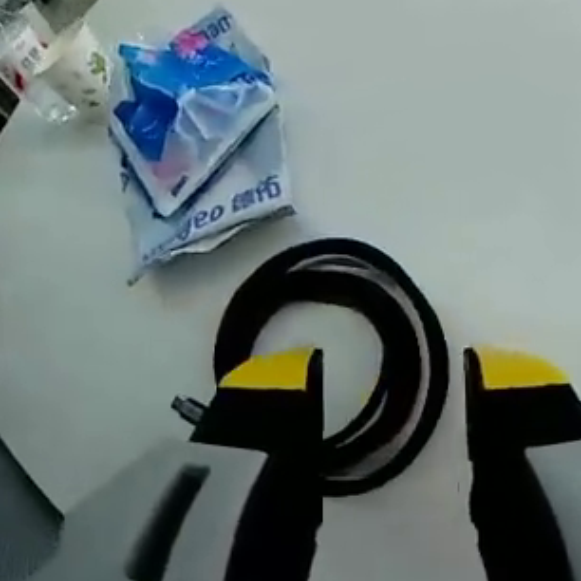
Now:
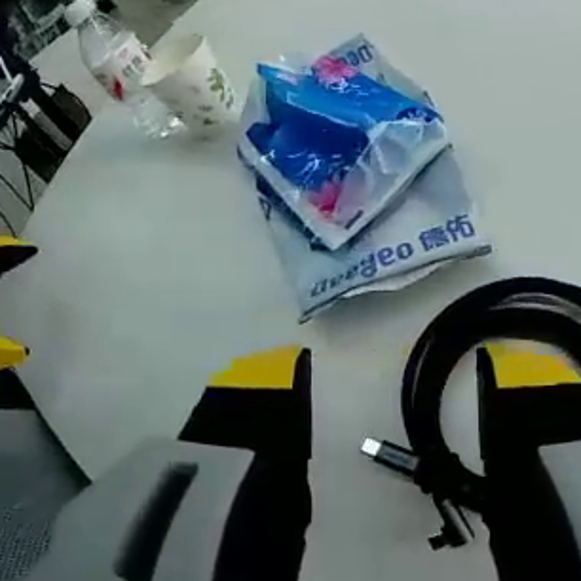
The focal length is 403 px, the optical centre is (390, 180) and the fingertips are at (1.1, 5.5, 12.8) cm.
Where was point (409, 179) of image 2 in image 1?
[234, 143]
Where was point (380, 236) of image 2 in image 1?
[205, 200]
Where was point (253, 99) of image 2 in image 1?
[117, 79]
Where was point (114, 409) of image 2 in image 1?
[25, 385]
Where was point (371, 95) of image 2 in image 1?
[216, 64]
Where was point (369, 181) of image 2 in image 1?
[192, 147]
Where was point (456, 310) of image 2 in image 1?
[264, 272]
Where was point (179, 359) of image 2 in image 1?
[67, 331]
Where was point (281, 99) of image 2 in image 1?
[135, 76]
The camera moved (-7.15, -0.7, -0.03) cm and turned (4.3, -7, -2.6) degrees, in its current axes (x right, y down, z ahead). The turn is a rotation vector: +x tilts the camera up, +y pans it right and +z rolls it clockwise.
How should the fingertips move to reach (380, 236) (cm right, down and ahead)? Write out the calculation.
Same point in image 1: (205, 200)
Lens distortion: too large to triangulate
Estimated depth ≈ 21.6 cm
Right of the camera = (x - centre x) · depth / focal length = (380 - 390) · 21.6 / 403 = -0.5 cm
Down from the camera = (y - centre y) · depth / focal length = (236 - 180) · 21.6 / 403 = 3.0 cm
From the fingertips = (right, down, depth) - fingertips = (-0.5, 3.0, 21.6) - (1.1, 5.5, 12.8) = (-1.6, -2.5, 8.8) cm
Between the fingers? no
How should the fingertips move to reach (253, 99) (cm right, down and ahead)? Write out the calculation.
Same point in image 1: (117, 79)
Lens distortion: too large to triangulate
Estimated depth ≈ 27.9 cm
Right of the camera ≈ -10.0 cm
Down from the camera ≈ -5.9 cm
From the fingertips = (right, down, depth) - fingertips = (-10.0, -5.9, 27.9) - (1.1, 5.5, 12.8) = (-11.1, -11.4, 15.1) cm
Between the fingers? no
